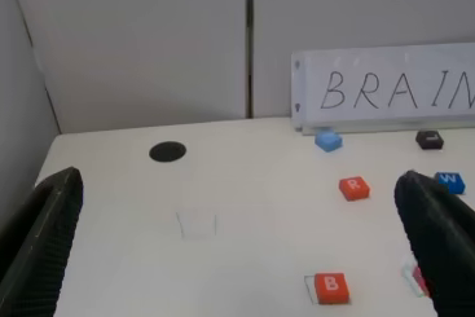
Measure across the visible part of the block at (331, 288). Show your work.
Actual size ≈ 3.3 cm
Opposite edges: (315, 288), (347, 288)
Size in pixels = 347 - 315 = 32 px
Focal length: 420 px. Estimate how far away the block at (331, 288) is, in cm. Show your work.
Distance = focal length * actual size / size in pixels = 420 * 3.3 / 32 = 43.3 cm
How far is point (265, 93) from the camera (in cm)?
70.2
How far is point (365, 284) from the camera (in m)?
0.453
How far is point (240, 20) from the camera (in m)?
0.627
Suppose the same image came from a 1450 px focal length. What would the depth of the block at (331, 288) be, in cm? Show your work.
Distance = focal length * actual size / size in pixels = 1450 * 3.3 / 32 = 149.5 cm
